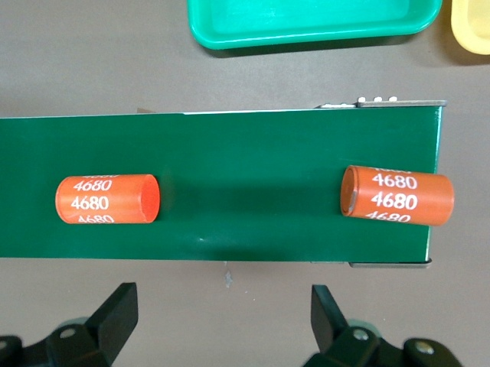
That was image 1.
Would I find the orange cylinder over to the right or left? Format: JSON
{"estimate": "right"}
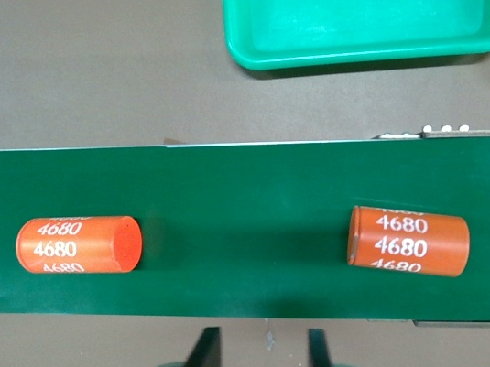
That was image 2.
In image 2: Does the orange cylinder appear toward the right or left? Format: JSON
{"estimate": "left"}
